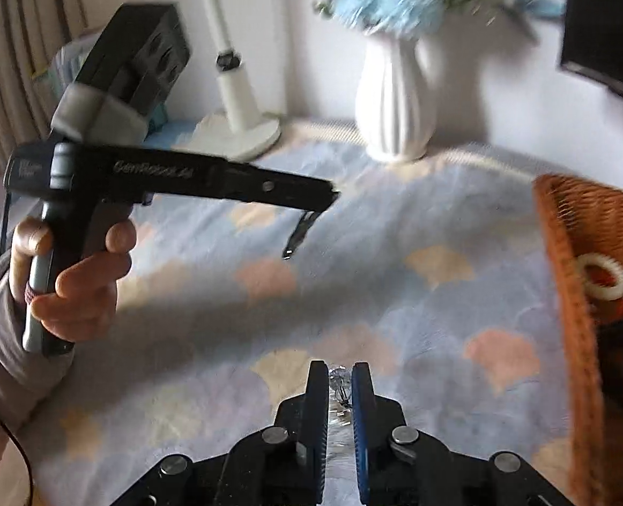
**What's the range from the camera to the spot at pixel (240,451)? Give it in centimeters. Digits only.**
6.8

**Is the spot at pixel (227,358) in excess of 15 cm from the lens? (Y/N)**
Y

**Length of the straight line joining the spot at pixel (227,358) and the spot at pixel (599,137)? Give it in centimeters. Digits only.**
47.9

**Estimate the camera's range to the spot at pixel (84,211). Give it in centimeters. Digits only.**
12.9

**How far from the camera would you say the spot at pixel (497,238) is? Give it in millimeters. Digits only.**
270

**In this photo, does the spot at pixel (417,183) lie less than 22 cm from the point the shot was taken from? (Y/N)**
N

